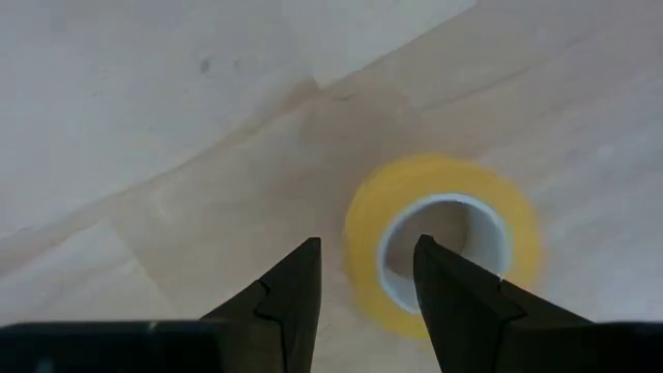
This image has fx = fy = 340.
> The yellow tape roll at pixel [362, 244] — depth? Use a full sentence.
The range from the camera to the yellow tape roll at pixel [362, 244] is 0.107 m.
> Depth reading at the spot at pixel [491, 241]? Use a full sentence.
From where the picture was taken, the spot at pixel [491, 241] is about 0.118 m away.
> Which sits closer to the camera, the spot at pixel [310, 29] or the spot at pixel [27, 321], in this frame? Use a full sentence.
Measured from the camera, the closer of the spot at pixel [310, 29] and the spot at pixel [27, 321] is the spot at pixel [310, 29].
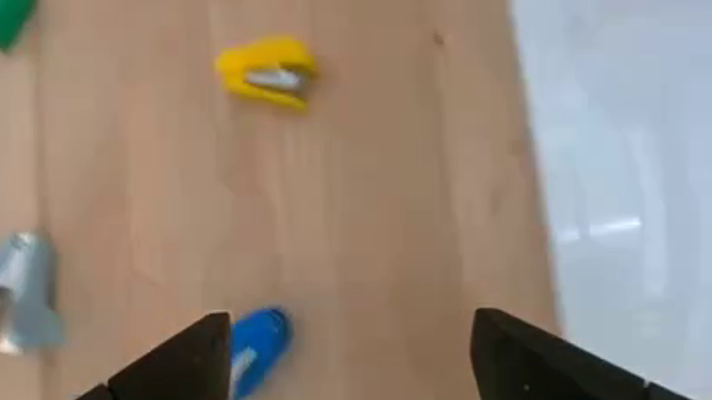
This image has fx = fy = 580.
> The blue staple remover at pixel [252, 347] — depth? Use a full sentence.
The range from the camera to the blue staple remover at pixel [252, 347] is 0.208 m.
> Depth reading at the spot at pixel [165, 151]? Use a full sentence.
From where the picture was taken, the spot at pixel [165, 151] is about 0.248 m away.
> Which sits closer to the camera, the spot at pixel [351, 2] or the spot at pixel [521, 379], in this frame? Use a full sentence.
Measured from the camera, the closer of the spot at pixel [351, 2] and the spot at pixel [521, 379] is the spot at pixel [521, 379].
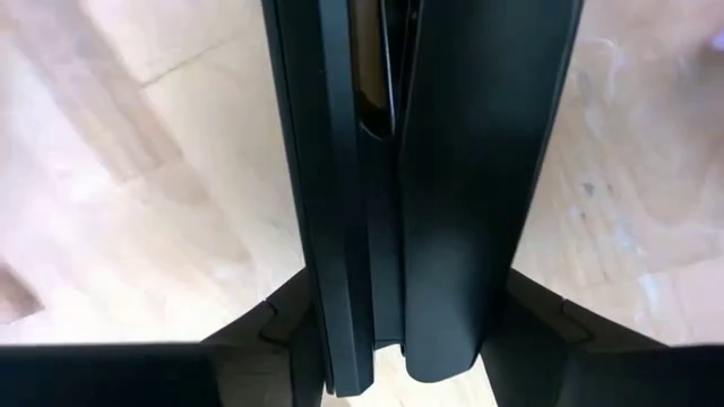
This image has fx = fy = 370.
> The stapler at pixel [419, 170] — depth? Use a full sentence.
The range from the camera to the stapler at pixel [419, 170] is 0.058 m.
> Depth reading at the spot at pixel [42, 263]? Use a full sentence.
From where the picture was taken, the spot at pixel [42, 263] is about 0.142 m away.
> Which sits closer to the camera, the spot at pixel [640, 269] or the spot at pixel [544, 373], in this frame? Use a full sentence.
Measured from the camera, the closer of the spot at pixel [640, 269] and the spot at pixel [544, 373] is the spot at pixel [544, 373].
